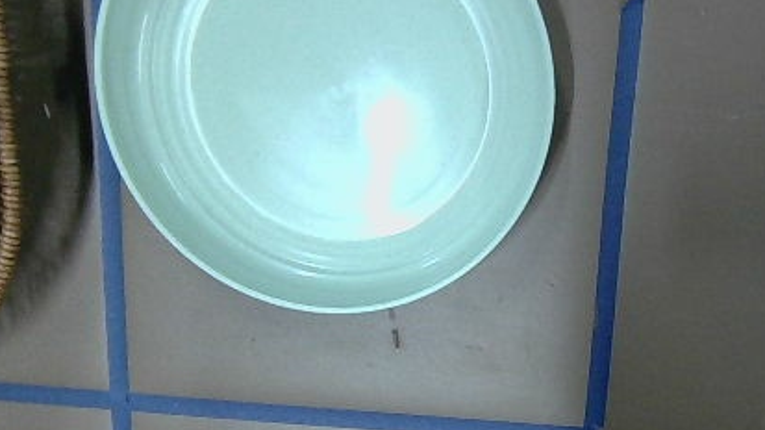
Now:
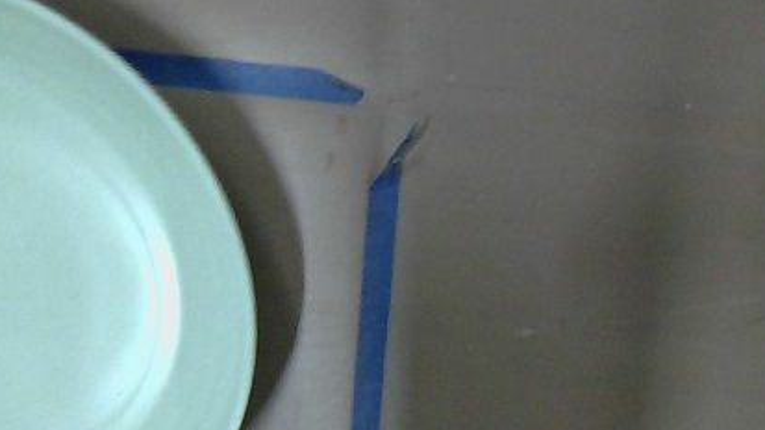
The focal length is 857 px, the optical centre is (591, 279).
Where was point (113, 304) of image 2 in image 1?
[441, 99]
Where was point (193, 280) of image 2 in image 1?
[499, 77]
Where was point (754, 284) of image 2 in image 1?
out of view
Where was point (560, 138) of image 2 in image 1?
out of view
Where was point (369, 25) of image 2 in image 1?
out of view
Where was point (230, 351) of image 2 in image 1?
[525, 128]
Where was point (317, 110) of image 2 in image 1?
out of view
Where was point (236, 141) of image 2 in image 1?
out of view
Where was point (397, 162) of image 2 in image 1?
out of view
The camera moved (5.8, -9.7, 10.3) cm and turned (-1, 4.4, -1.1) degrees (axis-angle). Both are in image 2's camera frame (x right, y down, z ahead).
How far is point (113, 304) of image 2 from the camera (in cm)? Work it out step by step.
Match in image 1: (441, 99)
Lens distortion: small
With the camera's turn undone = (441, 99) rotated by (1, -4.4, 1.1) degrees = (375, 77)
Parallax in x = 375 − 113 = 262 px
Pixels from centre = 375 − 591 = -216 px
Depth = (focal length × move right − pixels from centre × move ahead) ÷ parallax = (857 × 5.8 − (-216) × 10.3) ÷ 262 = (4970.6 − (-2224.8)) ÷ 262 = 7195.4 ÷ 262 = 27.5 cm
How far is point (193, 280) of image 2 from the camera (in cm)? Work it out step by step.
Match in image 1: (499, 77)
Lens distortion: small
With the camera's turn undone = (499, 77) rotated by (1, -4.4, 1.1) degrees = (435, 56)
Parallax in x = 435 − 193 = 242 px
Pixels from centre = 435 − 591 = -156 px
Depth = (focal length × move right − pixels from centre × move ahead) ÷ parallax = (857 × 5.8 − (-156) × 10.3) ÷ 242 = (4970.6 − (-1606.8)) ÷ 242 = 6577.4 ÷ 242 = 27.2 cm
